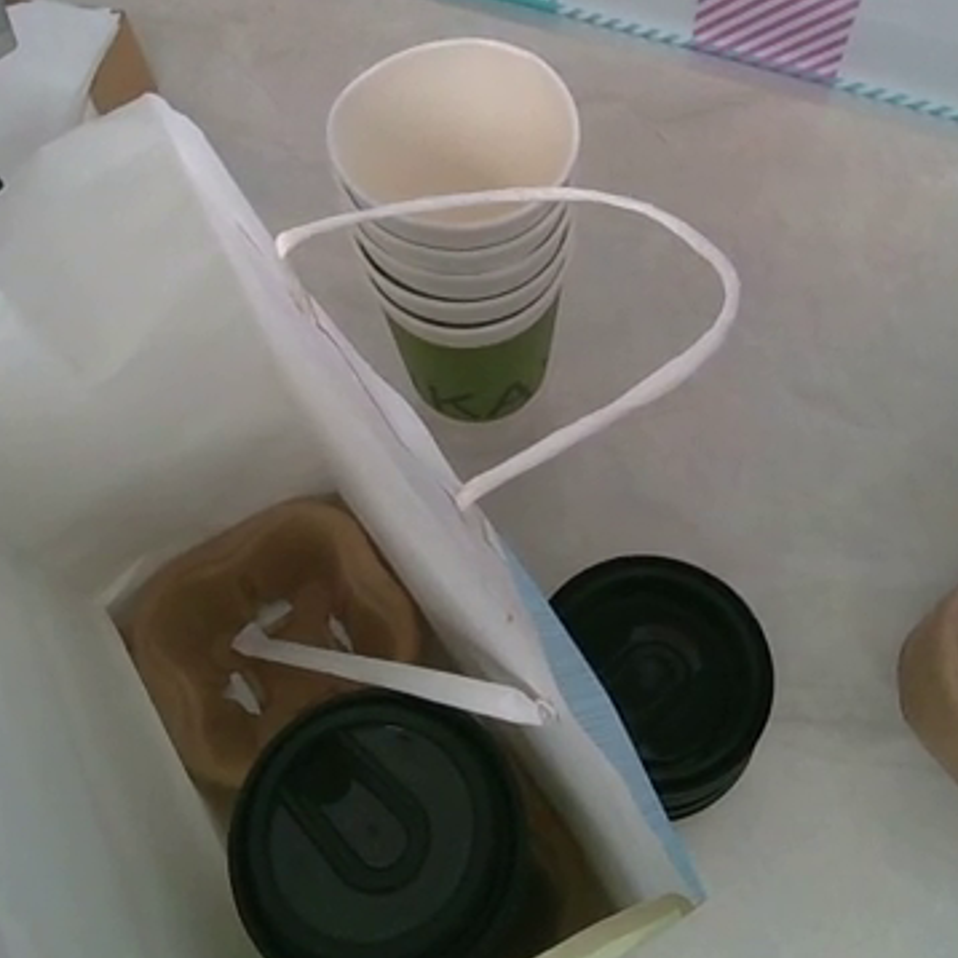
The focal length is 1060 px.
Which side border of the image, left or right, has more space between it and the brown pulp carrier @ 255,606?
right
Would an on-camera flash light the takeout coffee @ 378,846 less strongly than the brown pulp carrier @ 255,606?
no
